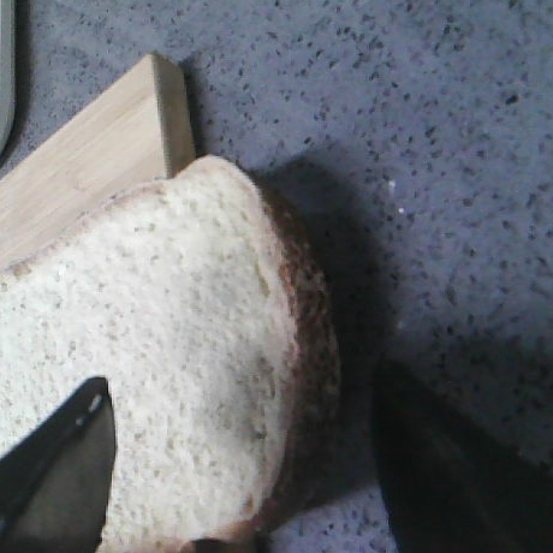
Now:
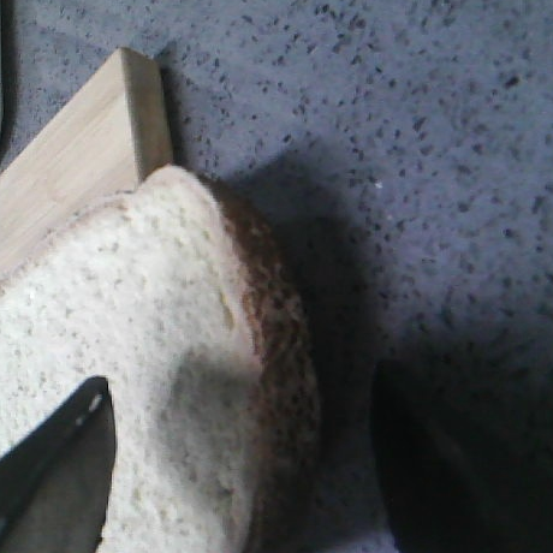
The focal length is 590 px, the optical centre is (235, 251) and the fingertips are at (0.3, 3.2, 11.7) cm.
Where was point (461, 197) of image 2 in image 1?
[465, 194]
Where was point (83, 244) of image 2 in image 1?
[119, 225]
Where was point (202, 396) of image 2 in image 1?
[237, 354]
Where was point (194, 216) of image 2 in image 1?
[233, 200]
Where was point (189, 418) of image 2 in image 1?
[225, 374]
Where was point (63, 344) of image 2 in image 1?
[95, 315]
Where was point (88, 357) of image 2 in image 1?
[121, 326]
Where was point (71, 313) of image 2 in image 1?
[104, 286]
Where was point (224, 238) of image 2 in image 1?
[262, 218]
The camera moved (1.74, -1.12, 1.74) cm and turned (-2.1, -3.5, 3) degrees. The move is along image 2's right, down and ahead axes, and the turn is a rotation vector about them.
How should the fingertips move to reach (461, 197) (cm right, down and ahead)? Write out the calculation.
Same point in image 1: (465, 194)
Lens distortion: small
Without the rotation = (465, 194) rotated by (2.1, 3.5, -3) degrees = (505, 157)
Shift in x = 505 - 461 = 44 px
Pixels from centre = 505 - 235 = 270 px
Depth = (focal length * move right - pixels from centre * move ahead) / shift = (590 * 1.74 - 270 * 1.74) / 44 = (1026.6 - 469.8) / 44 = 556.8 / 44 = 12.7 cm
Right of the camera = (x - centre x) * depth / focal length = (461 - 235) * 12.7 / 590 = 4.9 cm
Down from the camera = (y - centre y) * depth / focal length = (197 - 251) * 12.7 / 590 = -1.2 cm
Offset = (right, down, depth) - fingertips = (4.9, -1.2, 12.7) - (0.3, 3.2, 11.7) = (4.6, -4.4, 1.0) cm
Between the fingers? no
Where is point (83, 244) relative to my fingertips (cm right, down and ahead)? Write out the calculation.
Same point in image 1: (119, 225)
Lens distortion: small
Without the rotation = (119, 225) rotated by (2.1, 3.5, -3) degrees = (154, 209)
Shift in x = 154 - 83 = 71 px
Pixels from centre = 154 - 235 = -81 px
Depth = (focal length * move right - pixels from centre * move ahead) / shift = (590 * 1.74 - (-81) * 1.74) / 71 = (1026.6 - (-140.94)) / 71 = 1167.54 / 71 = 16.4 cm
Right of the camera = (x - centre x) * depth / focal length = (83 - 235) * 16.4 / 590 = -4.2 cm
Down from the camera = (y - centre y) * depth / focal length = (244 - 251) * 16.4 / 590 = -0.2 cm
Offset = (right, down, depth) - fingertips = (-4.2, -0.2, 16.4) - (0.3, 3.2, 11.7) = (-4.5, -3.4, 4.7) cm
Between the fingers? no
